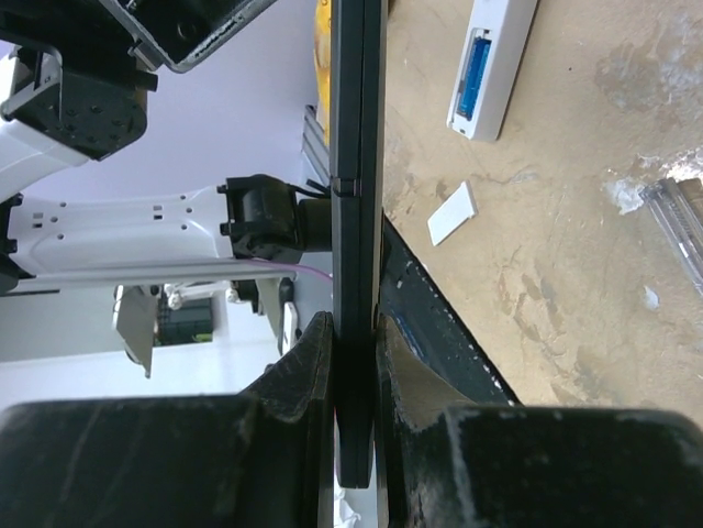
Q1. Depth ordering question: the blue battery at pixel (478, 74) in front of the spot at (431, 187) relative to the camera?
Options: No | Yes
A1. Yes

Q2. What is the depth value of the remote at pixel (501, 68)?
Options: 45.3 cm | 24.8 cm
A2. 24.8 cm

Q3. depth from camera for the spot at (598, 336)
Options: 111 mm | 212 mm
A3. 212 mm

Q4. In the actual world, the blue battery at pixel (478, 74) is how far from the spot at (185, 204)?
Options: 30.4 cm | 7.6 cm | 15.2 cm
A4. 30.4 cm

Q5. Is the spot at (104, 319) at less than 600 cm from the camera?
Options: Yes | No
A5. Yes

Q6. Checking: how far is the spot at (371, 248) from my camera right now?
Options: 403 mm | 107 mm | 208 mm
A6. 107 mm

